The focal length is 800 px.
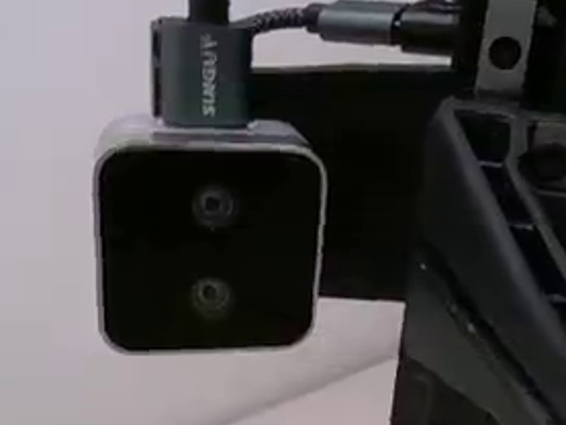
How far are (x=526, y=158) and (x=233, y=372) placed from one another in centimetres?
85.2

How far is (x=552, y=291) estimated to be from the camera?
98mm

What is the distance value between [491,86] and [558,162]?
0.085 feet

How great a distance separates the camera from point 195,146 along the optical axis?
145 mm

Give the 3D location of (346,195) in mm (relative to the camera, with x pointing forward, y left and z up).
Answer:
(162, -13, 3)

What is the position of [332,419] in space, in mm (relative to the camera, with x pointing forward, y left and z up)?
(882, -55, -234)

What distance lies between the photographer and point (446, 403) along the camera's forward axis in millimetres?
152

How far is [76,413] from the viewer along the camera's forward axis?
3.091 ft

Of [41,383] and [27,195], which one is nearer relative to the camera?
[27,195]

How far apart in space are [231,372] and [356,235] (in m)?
0.808

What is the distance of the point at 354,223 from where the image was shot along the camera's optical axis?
0.535 feet

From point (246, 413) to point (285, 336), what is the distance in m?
0.839

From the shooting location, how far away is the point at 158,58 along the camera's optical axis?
0.155 m

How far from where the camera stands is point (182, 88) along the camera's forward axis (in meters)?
0.151

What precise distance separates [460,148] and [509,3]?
0.037 m

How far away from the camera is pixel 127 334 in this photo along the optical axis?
0.151 meters

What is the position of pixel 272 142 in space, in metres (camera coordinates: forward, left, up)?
(0.148, 0.002, 0.013)

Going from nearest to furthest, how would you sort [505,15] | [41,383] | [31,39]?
[505,15] < [31,39] < [41,383]

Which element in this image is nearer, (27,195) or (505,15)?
(505,15)

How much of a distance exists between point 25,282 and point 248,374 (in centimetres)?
27.0

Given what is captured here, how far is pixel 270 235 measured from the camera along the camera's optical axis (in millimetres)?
150

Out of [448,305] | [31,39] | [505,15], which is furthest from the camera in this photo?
[31,39]
